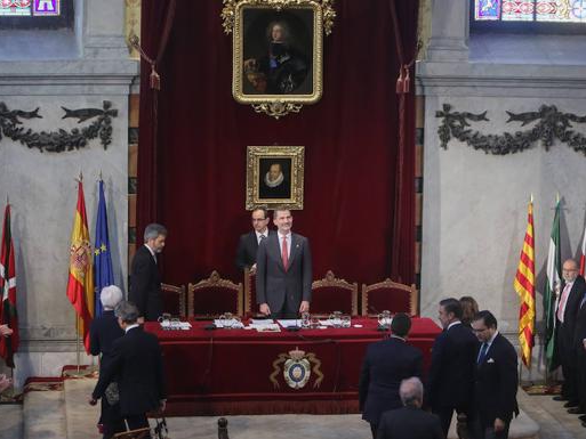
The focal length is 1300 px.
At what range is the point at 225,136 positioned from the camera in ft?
45.1

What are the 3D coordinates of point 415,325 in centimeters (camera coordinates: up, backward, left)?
(-97, -1195, -112)

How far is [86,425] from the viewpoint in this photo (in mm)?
11602

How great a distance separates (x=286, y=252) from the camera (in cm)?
1251

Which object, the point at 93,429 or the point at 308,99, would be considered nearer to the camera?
the point at 93,429

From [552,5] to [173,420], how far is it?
263 inches

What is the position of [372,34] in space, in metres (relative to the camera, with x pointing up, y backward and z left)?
(1.97, -13.84, -0.85)

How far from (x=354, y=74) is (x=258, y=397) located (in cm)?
404

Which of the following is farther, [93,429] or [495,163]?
[495,163]

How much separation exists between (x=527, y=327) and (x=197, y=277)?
357cm

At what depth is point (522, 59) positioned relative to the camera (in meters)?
14.3

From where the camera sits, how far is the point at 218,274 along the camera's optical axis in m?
13.7

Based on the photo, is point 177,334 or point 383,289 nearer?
point 177,334

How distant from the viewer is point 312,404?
11.5 meters

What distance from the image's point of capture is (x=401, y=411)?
8.16 metres

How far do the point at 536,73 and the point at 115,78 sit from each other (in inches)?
177

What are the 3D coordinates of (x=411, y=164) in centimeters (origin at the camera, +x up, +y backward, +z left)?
(58, -1385, -126)

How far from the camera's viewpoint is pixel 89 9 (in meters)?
13.6

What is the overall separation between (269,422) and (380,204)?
3.50m

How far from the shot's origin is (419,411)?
26.8 feet

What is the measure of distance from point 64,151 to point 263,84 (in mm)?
2197
